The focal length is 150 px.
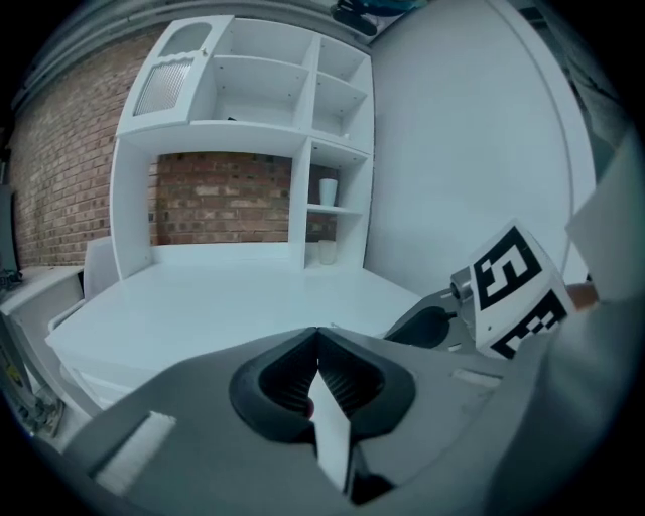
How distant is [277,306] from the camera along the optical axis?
0.342 m

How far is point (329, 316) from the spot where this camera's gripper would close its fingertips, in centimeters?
23.0

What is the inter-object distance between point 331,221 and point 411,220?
47.4cm

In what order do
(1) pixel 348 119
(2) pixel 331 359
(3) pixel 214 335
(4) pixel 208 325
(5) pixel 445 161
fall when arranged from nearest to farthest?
(2) pixel 331 359 → (3) pixel 214 335 → (4) pixel 208 325 → (5) pixel 445 161 → (1) pixel 348 119

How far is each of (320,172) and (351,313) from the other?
0.766 m

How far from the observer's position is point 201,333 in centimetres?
21.9

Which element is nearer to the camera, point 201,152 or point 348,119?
point 201,152

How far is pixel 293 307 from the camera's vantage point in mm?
346

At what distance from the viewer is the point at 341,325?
0.985 ft

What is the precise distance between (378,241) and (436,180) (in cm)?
52.0

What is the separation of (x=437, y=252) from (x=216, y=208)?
1.114m

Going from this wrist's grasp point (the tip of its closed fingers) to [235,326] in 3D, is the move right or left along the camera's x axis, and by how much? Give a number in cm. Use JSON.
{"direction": "left", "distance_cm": 17.6}

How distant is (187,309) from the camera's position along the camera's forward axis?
0.885 ft

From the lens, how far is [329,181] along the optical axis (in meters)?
0.607

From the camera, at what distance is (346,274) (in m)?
0.585

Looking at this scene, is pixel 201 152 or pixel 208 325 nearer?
pixel 208 325

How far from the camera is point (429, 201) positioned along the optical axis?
25.66 inches

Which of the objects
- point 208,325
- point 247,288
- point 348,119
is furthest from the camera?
point 348,119

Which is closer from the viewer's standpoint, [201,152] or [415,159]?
[201,152]

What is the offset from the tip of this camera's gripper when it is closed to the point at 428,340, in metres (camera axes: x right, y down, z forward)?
(0.117, 0.045, 0.032)

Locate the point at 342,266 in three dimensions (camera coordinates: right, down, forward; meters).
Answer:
(0.093, 0.047, 0.683)

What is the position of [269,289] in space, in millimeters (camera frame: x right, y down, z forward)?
(-150, 97, 419)

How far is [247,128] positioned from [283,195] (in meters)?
0.398

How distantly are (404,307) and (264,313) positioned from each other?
14.14 inches

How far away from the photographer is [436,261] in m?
0.648

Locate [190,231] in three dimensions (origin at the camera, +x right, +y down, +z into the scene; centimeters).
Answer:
(-64.8, -12.4, 61.2)

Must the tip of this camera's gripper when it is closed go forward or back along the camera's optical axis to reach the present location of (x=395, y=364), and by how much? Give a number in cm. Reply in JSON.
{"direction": "back", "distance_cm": 5.4}
